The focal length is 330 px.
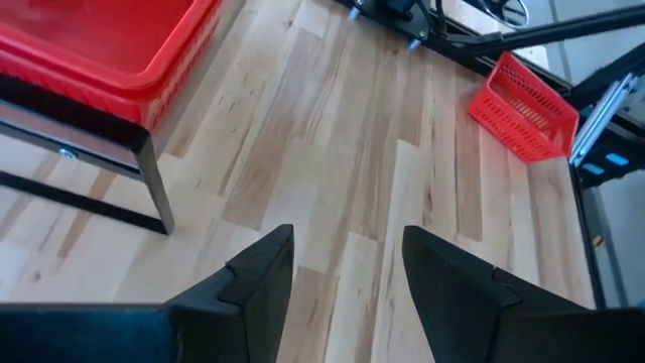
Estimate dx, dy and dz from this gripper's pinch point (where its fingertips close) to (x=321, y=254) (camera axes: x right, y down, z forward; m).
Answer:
(-0.013, 0.050, 0.213)

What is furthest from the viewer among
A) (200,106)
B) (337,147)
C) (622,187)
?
(622,187)

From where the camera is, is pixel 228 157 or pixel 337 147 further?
pixel 337 147

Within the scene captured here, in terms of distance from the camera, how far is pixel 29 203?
9.97 inches

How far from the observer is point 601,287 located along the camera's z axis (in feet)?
1.450

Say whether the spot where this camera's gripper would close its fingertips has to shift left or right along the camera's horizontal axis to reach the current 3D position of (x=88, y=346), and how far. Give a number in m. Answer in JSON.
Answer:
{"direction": "left", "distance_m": 0.036}

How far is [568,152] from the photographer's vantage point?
455 mm

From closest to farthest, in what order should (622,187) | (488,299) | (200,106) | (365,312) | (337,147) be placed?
(488,299)
(365,312)
(200,106)
(337,147)
(622,187)

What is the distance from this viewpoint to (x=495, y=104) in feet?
1.511

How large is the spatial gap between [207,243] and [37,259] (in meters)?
0.120

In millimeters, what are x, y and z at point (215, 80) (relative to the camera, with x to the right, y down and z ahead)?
(-121, -115, 359)

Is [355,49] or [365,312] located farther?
[355,49]

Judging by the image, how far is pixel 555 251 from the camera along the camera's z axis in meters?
0.442

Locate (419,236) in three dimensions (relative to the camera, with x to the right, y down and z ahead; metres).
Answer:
(0.027, 0.015, 0.095)

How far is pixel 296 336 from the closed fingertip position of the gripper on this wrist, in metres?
0.211

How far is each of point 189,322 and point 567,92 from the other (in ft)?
2.372

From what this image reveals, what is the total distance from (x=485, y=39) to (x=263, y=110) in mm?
379

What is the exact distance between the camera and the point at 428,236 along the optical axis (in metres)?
0.095

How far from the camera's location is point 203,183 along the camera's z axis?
1.013ft

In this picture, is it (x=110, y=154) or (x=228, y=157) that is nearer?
(x=110, y=154)

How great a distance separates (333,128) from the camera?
15.35 inches

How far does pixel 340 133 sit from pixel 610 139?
1.870ft

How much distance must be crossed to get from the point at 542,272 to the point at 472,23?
16.46 inches

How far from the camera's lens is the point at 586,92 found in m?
0.548

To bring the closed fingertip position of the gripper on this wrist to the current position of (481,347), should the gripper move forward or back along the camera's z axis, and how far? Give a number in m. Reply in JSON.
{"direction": "back", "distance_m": 0.045}

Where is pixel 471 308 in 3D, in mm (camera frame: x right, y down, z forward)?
(31, 26, 68)

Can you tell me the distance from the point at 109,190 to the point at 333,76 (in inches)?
11.21
